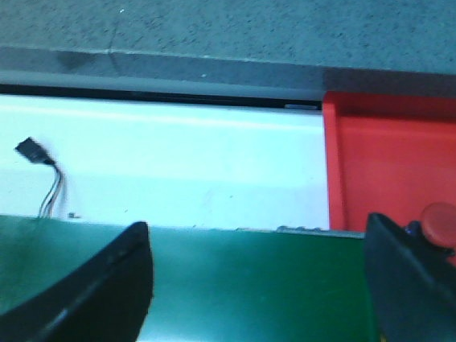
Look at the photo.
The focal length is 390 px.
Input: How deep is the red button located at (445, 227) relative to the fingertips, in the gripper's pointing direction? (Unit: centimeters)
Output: Approximately 16.9 cm.
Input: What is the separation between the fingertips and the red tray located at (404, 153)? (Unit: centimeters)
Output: Approximately 35.2 cm.
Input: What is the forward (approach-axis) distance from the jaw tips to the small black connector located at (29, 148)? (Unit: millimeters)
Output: Approximately 299 mm.
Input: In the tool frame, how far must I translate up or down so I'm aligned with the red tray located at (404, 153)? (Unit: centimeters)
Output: 9.4 cm down.
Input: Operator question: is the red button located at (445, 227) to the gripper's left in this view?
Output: No.
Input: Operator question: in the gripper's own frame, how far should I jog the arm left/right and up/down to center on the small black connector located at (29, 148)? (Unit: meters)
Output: 0.243 m left / 0.086 m down.
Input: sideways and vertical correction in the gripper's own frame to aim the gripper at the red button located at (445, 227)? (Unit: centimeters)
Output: 14.9 cm right / 10.4 cm down.
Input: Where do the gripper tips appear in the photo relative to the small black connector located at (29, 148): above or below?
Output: Below.
